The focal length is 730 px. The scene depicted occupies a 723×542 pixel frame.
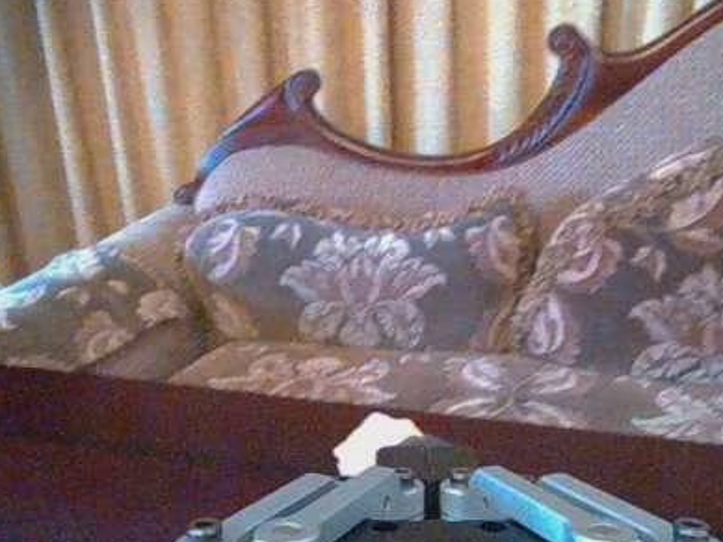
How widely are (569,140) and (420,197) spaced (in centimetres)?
32.5

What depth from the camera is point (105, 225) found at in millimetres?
2511

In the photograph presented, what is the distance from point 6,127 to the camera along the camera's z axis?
247.9 cm

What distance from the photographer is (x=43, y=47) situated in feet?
7.630

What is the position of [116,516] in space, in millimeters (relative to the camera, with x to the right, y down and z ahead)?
(-120, 121, 356)

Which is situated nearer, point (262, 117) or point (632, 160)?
point (632, 160)

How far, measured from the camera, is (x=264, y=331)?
4.730 ft

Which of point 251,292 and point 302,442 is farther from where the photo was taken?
point 251,292

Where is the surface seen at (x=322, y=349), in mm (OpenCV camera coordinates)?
(-73, 151, 1393)

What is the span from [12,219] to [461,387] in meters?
2.016

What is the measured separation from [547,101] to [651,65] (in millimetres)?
208

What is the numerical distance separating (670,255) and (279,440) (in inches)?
38.69

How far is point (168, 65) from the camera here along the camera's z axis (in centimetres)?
226.8

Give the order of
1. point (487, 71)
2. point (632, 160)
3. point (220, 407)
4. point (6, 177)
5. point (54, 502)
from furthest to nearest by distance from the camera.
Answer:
point (6, 177) > point (487, 71) > point (632, 160) > point (220, 407) > point (54, 502)

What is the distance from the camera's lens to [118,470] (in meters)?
0.393

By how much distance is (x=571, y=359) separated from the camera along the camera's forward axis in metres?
1.262

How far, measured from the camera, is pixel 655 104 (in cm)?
138.5

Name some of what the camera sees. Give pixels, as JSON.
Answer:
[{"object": "crumpled white paper scrap", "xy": [374, 442]}]
